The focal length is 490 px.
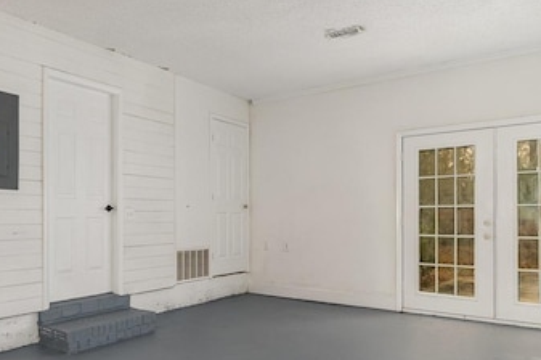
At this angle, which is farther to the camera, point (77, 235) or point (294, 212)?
point (294, 212)

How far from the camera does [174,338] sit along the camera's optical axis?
4245 mm

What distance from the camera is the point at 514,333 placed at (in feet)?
16.2

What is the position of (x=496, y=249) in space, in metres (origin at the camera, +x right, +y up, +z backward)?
(2.23, -0.72, -5.39)

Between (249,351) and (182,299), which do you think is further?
(182,299)

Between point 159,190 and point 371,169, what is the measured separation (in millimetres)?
2506

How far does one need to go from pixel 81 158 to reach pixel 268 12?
2.15m

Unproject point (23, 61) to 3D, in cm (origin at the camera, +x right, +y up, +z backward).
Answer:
(-210, 101, -388)

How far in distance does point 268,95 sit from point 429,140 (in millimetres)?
2134

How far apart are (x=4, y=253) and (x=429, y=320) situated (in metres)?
4.24

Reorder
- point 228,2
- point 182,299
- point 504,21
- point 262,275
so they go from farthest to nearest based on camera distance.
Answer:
point 262,275 → point 182,299 → point 504,21 → point 228,2

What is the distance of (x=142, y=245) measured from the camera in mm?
5021

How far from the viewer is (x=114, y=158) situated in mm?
4775

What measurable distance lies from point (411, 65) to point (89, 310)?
4234 millimetres

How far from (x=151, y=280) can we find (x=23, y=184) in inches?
73.5

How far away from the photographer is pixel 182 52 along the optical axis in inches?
193

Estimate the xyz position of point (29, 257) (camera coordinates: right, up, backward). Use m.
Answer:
(-2.03, -0.66, -3.82)

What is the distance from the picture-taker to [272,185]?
6.72 metres

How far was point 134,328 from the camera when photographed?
13.8 feet

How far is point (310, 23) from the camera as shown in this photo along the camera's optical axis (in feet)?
14.2

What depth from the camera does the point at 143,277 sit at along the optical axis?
5026 millimetres

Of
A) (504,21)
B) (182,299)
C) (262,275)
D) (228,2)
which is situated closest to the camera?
(228,2)

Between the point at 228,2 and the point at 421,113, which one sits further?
the point at 421,113
